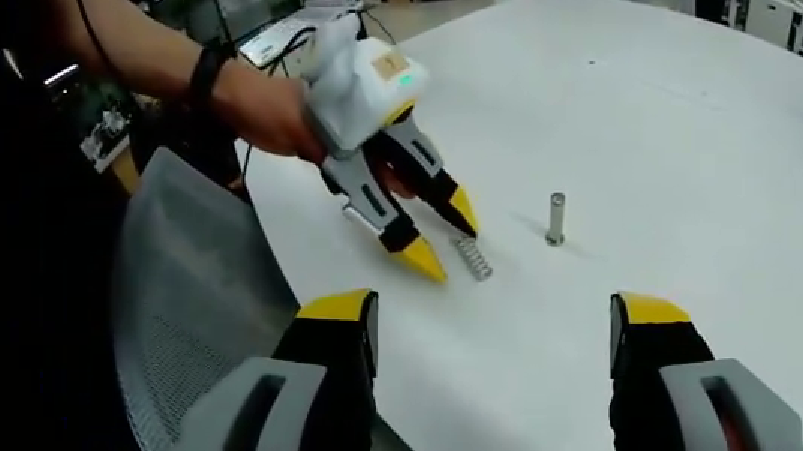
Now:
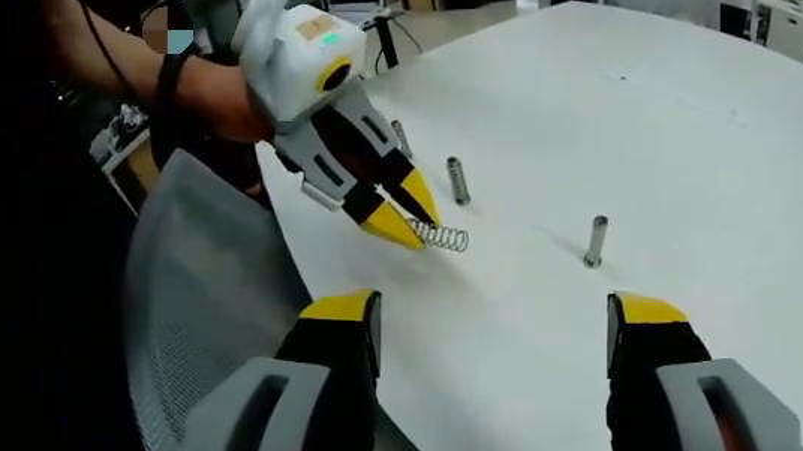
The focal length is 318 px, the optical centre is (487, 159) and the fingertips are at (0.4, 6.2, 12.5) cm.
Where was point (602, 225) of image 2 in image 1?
[560, 202]
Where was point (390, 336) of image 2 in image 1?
[385, 335]
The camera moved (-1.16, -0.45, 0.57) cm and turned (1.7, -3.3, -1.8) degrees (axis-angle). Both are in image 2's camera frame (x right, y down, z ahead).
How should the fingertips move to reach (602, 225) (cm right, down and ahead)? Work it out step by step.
Same point in image 1: (560, 202)
Lens distortion: too large to triangulate
Depth ≈ 23.0 cm
Right of the camera ≈ 8.9 cm
Down from the camera ≈ 5.1 cm
Offset = (right, down, depth) - fingertips = (8.9, 5.1, 23.0) - (0.4, 6.2, 12.5) = (8.5, -1.1, 10.5) cm
If I closed now, would that point be between the fingertips? no
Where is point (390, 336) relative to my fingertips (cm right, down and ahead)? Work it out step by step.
Same point in image 1: (385, 335)
Lens distortion: too large to triangulate
Depth ≈ 23.1 cm
Right of the camera ≈ -8.2 cm
Down from the camera ≈ 15.0 cm
Offset = (right, down, depth) - fingertips = (-8.2, 15.0, 23.1) - (0.4, 6.2, 12.5) = (-8.6, 8.8, 10.6) cm
If I closed now, would that point be between the fingertips? no
